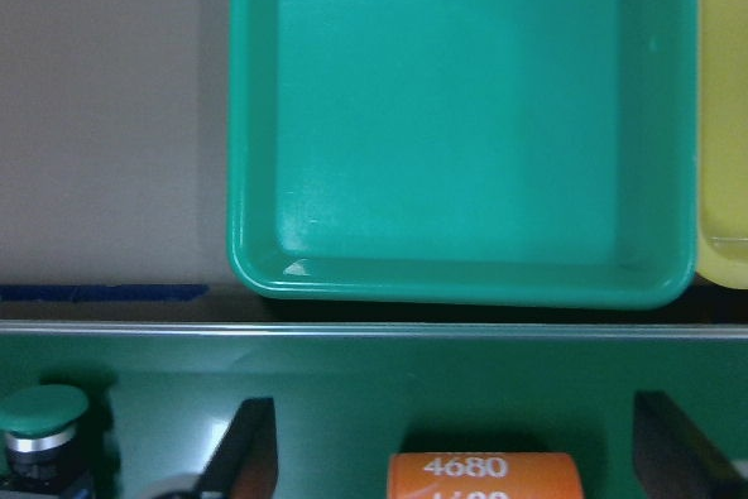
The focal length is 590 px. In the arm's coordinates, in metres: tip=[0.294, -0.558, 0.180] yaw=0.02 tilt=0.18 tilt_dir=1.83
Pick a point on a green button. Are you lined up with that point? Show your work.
Green button: pixel (38, 411)
Spot straight below the gripper: (444, 334)
Gap right in the picture ≈ -0.193 m
Gap up in the picture ≈ -0.033 m
Picture right, in the arm's axes = (cos(yaw), sin(yaw)) = (cos(0.02), sin(0.02)) = (1.000, 0.020)
Picture up, in the arm's axes = (-sin(yaw), cos(yaw)) = (-0.020, 1.000)
Move = gap right · picture right + gap up · picture up = -0.193 · (1.000, 0.020) + (-0.033) · (-0.020, 1.000) = (-0.192, -0.037) m
Target = tip + move = (0.294, -0.558) + (-0.192, -0.037) = (0.102, -0.595) m
Length of the move = √((-0.192)² + (-0.037)²) = 0.196 m
Lined up (within 0.02 m)? 0.196 ≥ 0.02, so no
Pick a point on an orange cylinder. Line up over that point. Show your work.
Orange cylinder: pixel (417, 474)
Spot straight below the gripper: (444, 334)
Gap right in the picture ≈ -0.013 m
Gap up in the picture ≈ -0.054 m
Picture right, in the arm's axes = (cos(yaw), sin(yaw)) = (cos(0.02), sin(0.02)) = (1.000, 0.020)
Picture up, in the arm's axes = (-sin(yaw), cos(yaw)) = (-0.020, 1.000)
Move = gap right · picture right + gap up · picture up = -0.013 · (1.000, 0.020) + (-0.054) · (-0.020, 1.000) = (-0.012, -0.054) m
Target = tip + move = (0.294, -0.558) + (-0.012, -0.054) = (0.282, -0.612) m
Length of the move = √((-0.012)² + (-0.054)²) = 0.055 m
Lined up to begin with (within 0.02 m)? 0.055 ≥ 0.02, so no
